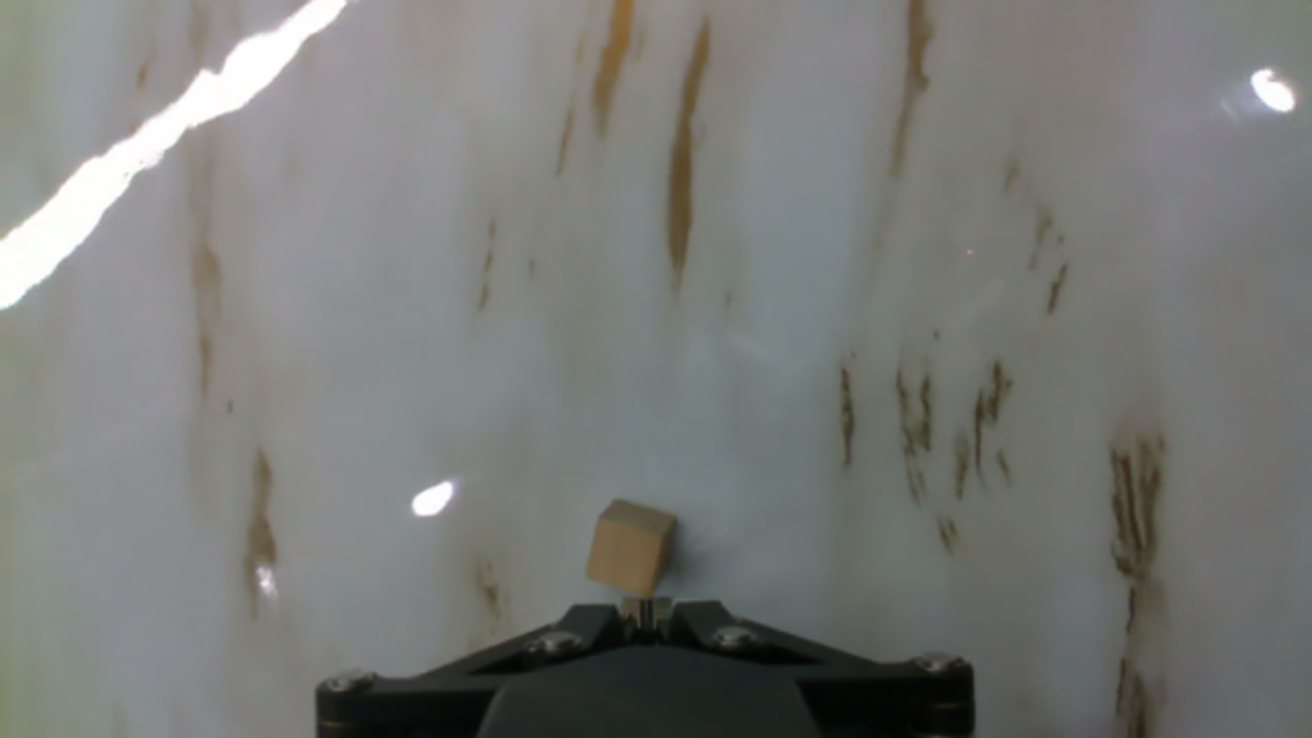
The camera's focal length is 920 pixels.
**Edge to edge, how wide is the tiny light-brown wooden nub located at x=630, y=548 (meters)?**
That'd be about 0.022 meters.

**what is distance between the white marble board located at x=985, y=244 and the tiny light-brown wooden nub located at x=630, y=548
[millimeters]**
127 millimeters

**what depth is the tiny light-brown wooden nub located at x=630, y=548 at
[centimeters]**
Around 26.0 centimeters.

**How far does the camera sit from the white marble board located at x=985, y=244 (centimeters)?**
I'd say 24.7 centimeters.

